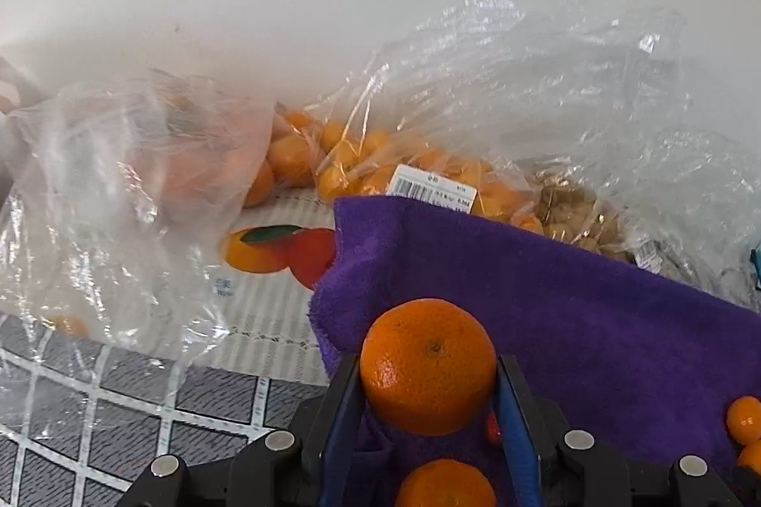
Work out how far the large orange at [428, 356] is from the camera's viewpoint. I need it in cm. Maybe 10 centimetres.
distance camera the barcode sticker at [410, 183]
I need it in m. Estimated at 0.25 metres.
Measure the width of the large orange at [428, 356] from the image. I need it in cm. Maybe 4 centimetres.
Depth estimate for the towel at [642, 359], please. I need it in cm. It's roughly 23 centimetres from the lens.
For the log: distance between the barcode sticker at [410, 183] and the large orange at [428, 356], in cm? Straight line: 17 centimetres.
